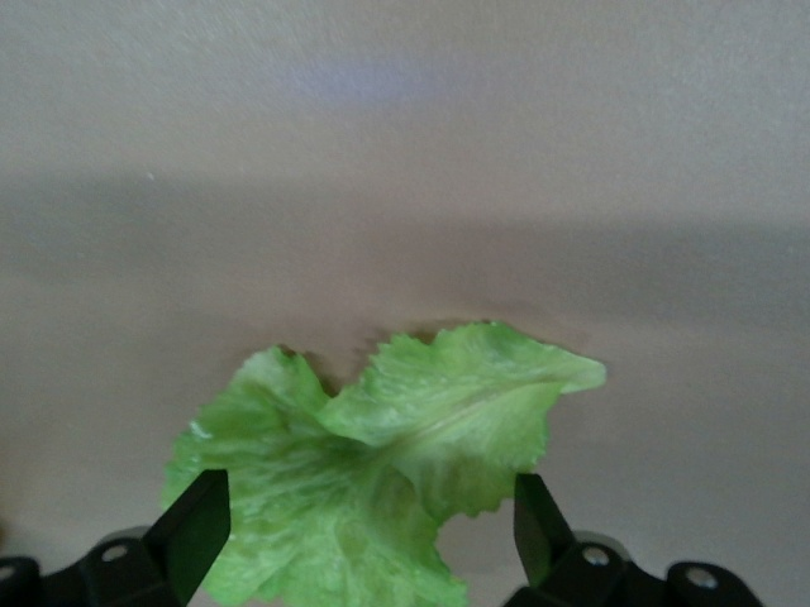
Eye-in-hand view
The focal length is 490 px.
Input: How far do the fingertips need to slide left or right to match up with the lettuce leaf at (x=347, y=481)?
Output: Left 1.1 cm.
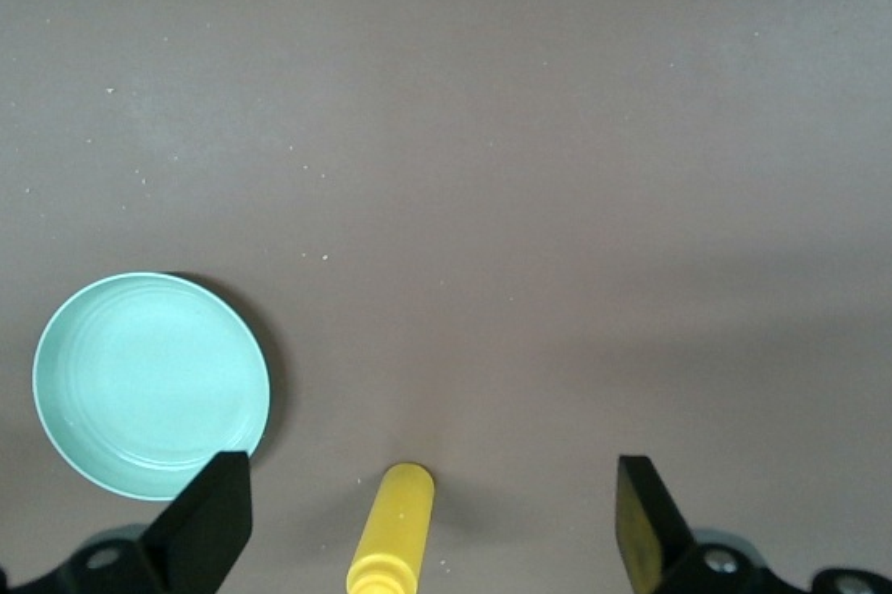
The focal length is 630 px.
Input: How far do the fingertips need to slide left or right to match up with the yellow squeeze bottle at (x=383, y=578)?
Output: Left 5.1 cm.
